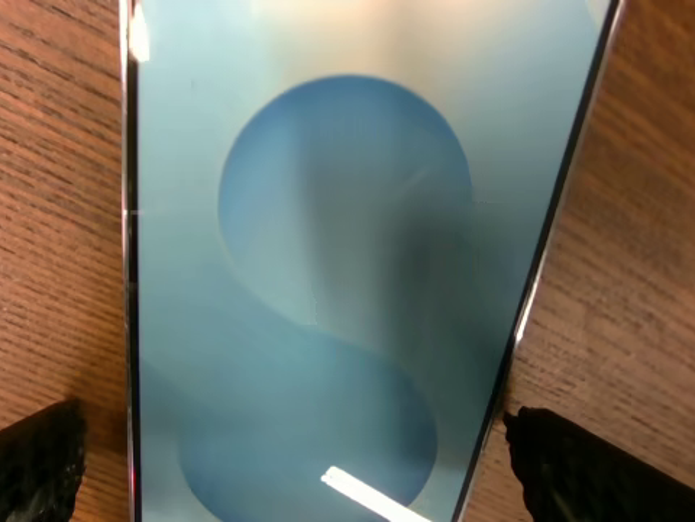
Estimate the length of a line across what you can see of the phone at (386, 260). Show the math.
True size ≈ 7.6 cm
Opposite edges: (125, 260), (540, 260)
Size in the image = 540 − 125 = 415 px
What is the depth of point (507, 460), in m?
0.104
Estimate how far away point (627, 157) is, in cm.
8.1
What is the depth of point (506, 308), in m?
0.090
